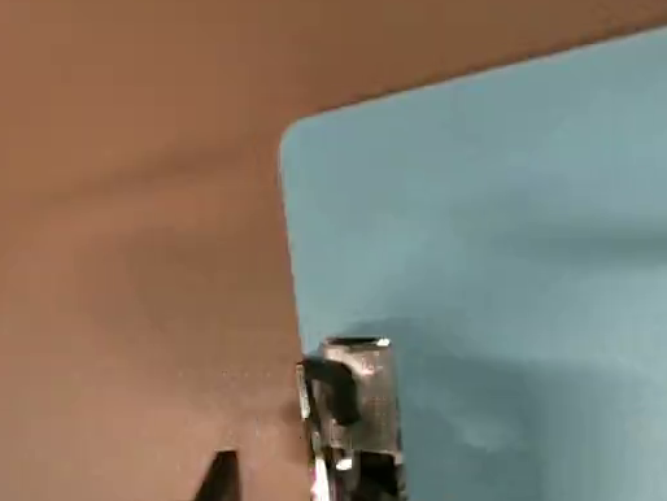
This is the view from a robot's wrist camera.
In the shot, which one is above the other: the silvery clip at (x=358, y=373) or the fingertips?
the silvery clip at (x=358, y=373)
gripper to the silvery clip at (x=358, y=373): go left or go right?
right
